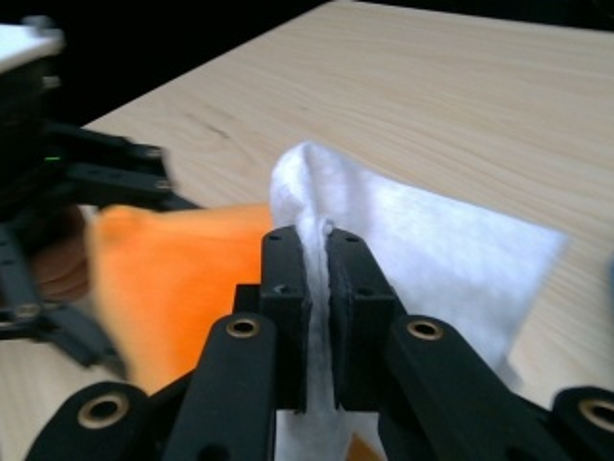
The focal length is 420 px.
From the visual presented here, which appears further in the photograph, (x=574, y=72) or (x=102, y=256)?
(x=574, y=72)

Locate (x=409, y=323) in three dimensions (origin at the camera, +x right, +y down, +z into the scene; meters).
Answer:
(0.017, 0.015, 0.071)

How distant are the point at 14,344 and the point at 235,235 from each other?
244 mm

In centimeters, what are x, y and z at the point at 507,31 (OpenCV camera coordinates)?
(21.6, -21.6, 47.2)

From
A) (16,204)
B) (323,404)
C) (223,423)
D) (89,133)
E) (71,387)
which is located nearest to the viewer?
(223,423)

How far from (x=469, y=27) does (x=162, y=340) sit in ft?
1.712

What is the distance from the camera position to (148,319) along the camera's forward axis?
106 millimetres

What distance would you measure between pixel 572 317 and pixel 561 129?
0.174 m

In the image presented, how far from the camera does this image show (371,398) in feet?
0.261

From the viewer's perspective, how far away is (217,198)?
34.7 cm

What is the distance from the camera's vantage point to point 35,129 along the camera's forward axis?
0.169 meters

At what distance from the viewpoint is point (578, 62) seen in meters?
0.400

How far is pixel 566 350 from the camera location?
21.5 centimetres

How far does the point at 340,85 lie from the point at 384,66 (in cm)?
5.6

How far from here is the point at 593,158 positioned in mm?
308

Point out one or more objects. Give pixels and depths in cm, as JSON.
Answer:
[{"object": "orange toy", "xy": [169, 279], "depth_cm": 11.2}, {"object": "white tissue", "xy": [438, 239], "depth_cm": 14.2}]

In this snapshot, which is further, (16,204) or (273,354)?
(16,204)

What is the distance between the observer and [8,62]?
13.8 cm
